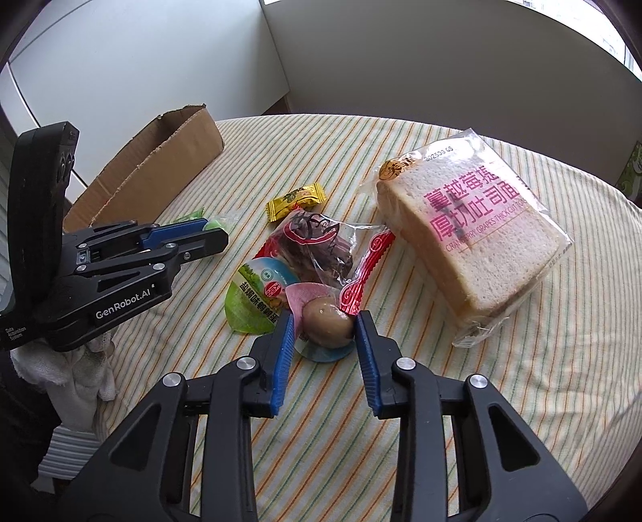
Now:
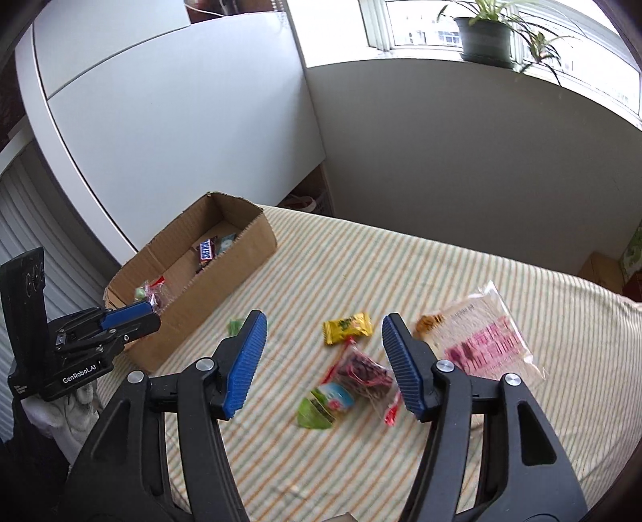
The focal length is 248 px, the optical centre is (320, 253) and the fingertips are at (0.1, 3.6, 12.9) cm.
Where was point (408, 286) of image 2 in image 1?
[370, 155]
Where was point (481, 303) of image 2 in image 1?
[463, 145]
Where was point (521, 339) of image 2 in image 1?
[527, 189]
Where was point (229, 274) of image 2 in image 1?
[168, 175]
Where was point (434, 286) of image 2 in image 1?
[401, 153]
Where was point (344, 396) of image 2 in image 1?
[285, 276]
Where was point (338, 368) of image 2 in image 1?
[272, 235]
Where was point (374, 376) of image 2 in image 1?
[321, 234]
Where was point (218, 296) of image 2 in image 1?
[157, 203]
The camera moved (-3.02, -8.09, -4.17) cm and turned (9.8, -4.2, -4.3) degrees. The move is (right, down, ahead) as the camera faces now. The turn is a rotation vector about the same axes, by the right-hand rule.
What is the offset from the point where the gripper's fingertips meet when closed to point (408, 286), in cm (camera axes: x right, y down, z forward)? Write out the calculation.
Match in image 1: (370, 155)
Lens distortion: too large to triangulate
Depth by eye ~ 25.0 cm
Right of the camera ~ 9.3 cm
Down from the camera ~ 3.5 cm
From the fingertips = (right, down, depth) - fingertips = (9.3, 3.5, 25.0) - (0.1, 3.6, 12.9) = (9.2, -0.1, 12.1) cm
Is that point where the fingertips would close? no
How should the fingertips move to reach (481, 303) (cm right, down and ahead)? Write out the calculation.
Match in image 1: (463, 145)
Lens distortion: too large to triangulate
Depth by eye ~ 17.2 cm
Right of the camera ~ 13.4 cm
Down from the camera ~ 4.2 cm
From the fingertips = (right, down, depth) - fingertips = (13.4, 4.2, 17.2) - (0.1, 3.6, 12.9) = (13.3, 0.6, 4.3) cm
Is that point where the fingertips would close? no
